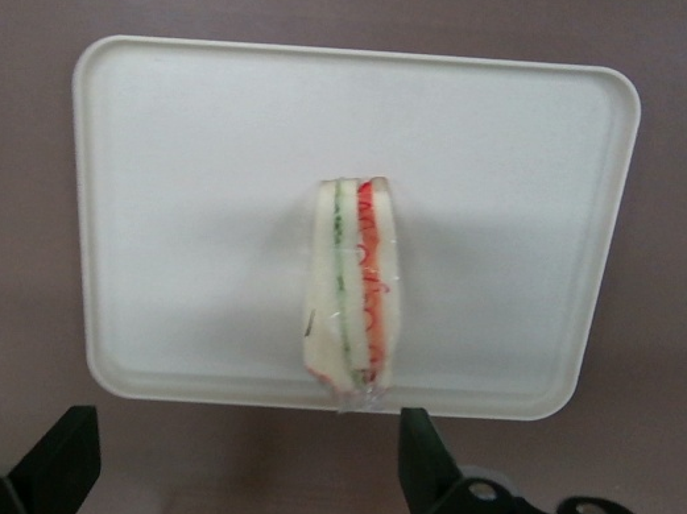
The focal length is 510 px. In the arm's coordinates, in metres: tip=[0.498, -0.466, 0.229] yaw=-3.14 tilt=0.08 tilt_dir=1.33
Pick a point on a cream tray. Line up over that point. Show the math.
Cream tray: at (194, 179)
Spot straight below the gripper: (278, 249)
Error right in the picture: about -0.059 m
Error up in the picture: about 0.052 m
Picture right, in the arm's axes = (cos(yaw), sin(yaw)) = (cos(-3.14), sin(-3.14)) = (-1.000, -0.002)
Picture up, in the arm's axes = (-sin(yaw), cos(yaw)) = (0.002, -1.000)
Move = error right * picture right + error up * picture up = -0.059 * (-1.000, -0.002) + 0.052 * (0.002, -1.000) = (0.059, -0.052) m
New position = tip + move = (0.498, -0.466) + (0.059, -0.052) = (0.557, -0.518) m
Distance to move = sqrt(0.059^2 + (-0.052)^2) = 0.079 m
Lined up before moving (within 0.02 m)? 0.079 >= 0.02, so no
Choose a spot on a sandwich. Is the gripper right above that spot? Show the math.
Sandwich: at (352, 302)
Spot straight below the gripper: (278, 249)
Error right in the picture: about 0.047 m
Error up in the picture: about -0.014 m
Picture right, in the arm's axes = (cos(yaw), sin(yaw)) = (cos(-3.14), sin(-3.14)) = (-1.000, -0.002)
Picture up, in the arm's axes = (-sin(yaw), cos(yaw)) = (0.002, -1.000)
Move = error right * picture right + error up * picture up = 0.047 * (-1.000, -0.002) + (-0.014) * (0.002, -1.000) = (-0.047, 0.014) m
New position = tip + move = (0.498, -0.466) + (-0.047, 0.014) = (0.451, -0.452) m
Distance to move = sqrt((-0.047)^2 + 0.014^2) = 0.049 m
Lined up (within 0.02 m)? 0.049 >= 0.02, so no
